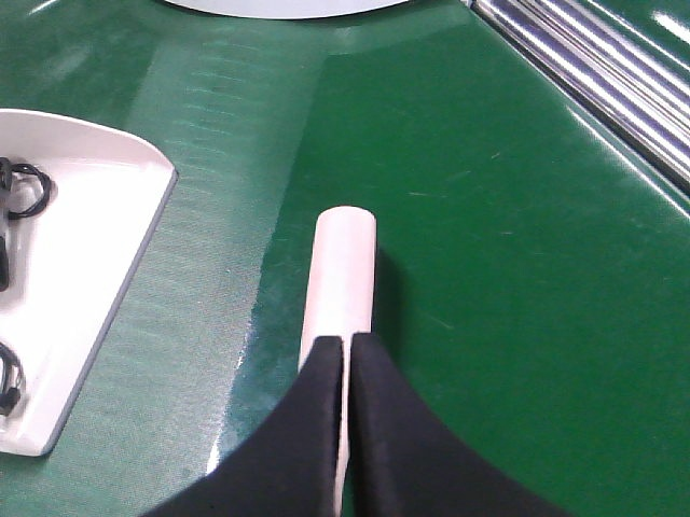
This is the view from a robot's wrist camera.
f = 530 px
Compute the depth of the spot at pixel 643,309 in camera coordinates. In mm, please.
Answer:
~348 millimeters
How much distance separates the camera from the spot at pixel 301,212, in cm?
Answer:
~40.4 centimeters
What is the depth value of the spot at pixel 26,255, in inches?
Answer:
~15.6 inches
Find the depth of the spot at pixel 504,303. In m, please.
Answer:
~0.357 meters
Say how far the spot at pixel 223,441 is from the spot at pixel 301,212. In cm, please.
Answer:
~16.8 centimeters
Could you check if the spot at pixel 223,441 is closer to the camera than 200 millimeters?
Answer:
Nope
